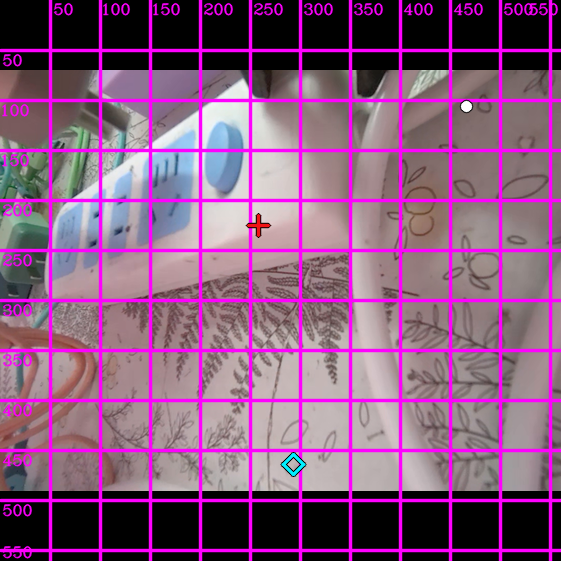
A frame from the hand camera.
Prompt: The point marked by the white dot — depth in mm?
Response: 87

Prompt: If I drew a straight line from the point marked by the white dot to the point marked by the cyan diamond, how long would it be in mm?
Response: 110

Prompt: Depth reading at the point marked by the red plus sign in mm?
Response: 94

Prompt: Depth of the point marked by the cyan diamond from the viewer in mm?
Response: 109

